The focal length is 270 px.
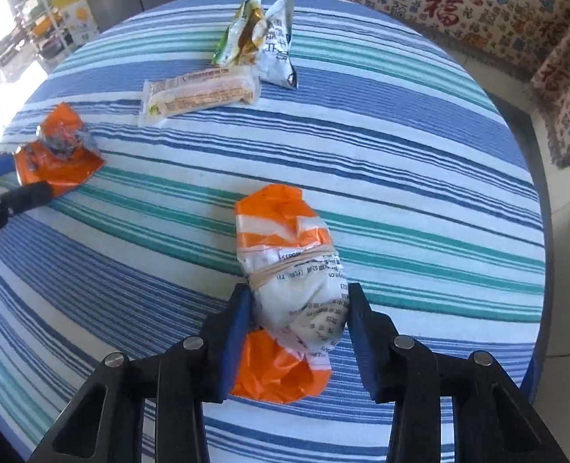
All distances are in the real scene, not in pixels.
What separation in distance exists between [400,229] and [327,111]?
0.319 feet

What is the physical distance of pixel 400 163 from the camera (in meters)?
0.161

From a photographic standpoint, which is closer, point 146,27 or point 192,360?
point 192,360

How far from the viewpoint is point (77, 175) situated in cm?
15.6

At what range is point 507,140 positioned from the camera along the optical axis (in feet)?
0.565

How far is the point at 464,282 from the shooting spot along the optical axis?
0.132 meters

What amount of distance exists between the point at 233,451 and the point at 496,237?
0.663 ft

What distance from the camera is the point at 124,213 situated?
0.153 meters

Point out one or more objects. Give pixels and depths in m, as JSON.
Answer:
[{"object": "orange-and-white packet", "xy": [295, 277], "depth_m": 0.107}]

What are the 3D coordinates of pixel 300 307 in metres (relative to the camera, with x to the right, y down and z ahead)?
(0.006, 0.030, 0.103)

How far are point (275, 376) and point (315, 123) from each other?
0.504ft

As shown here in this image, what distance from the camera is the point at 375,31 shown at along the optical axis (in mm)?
228

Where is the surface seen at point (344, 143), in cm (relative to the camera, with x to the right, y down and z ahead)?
(3.8, -5.7, 16.6)

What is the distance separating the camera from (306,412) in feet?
0.368

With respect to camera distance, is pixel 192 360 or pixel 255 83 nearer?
pixel 192 360

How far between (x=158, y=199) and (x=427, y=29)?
0.874m

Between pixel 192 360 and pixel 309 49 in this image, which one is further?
pixel 309 49

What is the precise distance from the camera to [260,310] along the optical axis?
108 mm
